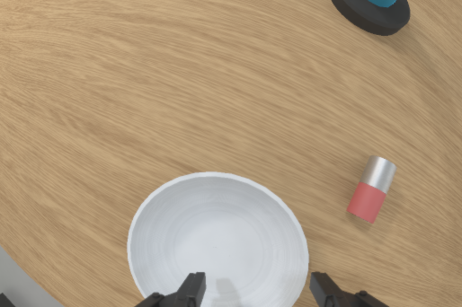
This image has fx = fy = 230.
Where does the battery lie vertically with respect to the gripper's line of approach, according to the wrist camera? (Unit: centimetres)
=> Up: 6.2 centimeters
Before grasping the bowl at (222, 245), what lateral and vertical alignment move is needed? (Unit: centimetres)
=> Left: 2.8 centimeters and up: 1.3 centimeters
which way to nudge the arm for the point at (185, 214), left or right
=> Left
